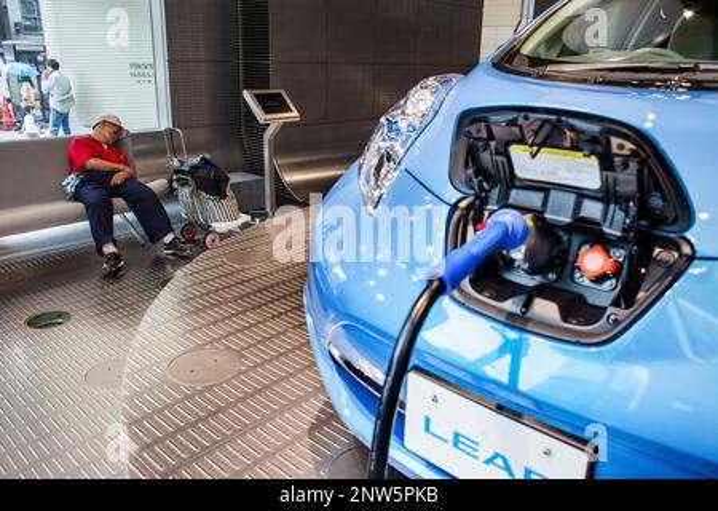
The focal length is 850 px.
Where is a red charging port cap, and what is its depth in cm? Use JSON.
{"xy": [597, 262], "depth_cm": 151.1}
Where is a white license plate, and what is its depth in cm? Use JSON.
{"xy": [482, 439], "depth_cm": 151.3}
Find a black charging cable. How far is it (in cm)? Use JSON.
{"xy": [398, 379], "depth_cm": 143.1}
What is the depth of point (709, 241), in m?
1.393
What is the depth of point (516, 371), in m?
1.450
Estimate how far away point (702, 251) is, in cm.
139.1
